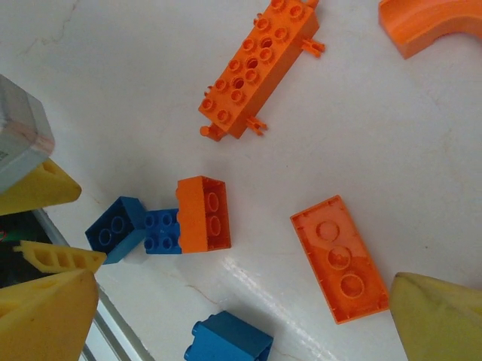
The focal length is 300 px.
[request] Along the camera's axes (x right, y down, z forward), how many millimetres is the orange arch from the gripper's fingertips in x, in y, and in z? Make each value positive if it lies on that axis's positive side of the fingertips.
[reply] (103, -120, 67)
